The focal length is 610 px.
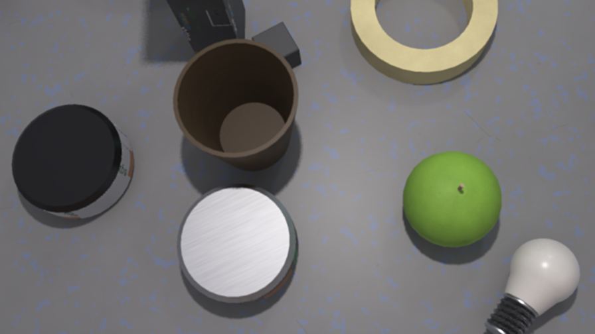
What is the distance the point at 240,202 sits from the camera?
0.433 metres

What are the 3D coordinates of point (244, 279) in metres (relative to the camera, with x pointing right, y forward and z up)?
(-0.036, 0.419, -0.078)

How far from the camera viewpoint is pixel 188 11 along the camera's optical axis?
424 mm

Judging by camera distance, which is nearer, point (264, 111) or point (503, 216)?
point (503, 216)

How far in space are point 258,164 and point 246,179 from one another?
38mm

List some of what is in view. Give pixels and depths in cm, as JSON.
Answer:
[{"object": "cup", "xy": [238, 103], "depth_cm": 48.1}, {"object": "can", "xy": [237, 244], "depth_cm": 42.5}, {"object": "bulb", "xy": [534, 285], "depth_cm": 39.9}]

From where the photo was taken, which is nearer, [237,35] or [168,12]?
[237,35]

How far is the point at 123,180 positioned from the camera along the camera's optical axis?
0.465m

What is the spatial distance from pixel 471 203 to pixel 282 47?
18.6cm

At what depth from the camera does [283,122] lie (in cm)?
47.9

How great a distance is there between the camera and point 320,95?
0.487m

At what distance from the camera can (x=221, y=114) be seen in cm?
47.7

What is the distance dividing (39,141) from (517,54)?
14.84 inches

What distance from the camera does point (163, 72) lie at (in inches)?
19.80

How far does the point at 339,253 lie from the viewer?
1.487ft

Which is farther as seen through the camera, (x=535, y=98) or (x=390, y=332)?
(x=535, y=98)

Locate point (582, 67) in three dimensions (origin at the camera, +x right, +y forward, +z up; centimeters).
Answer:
(22.4, 47.6, 7.8)

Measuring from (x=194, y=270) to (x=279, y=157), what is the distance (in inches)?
4.17
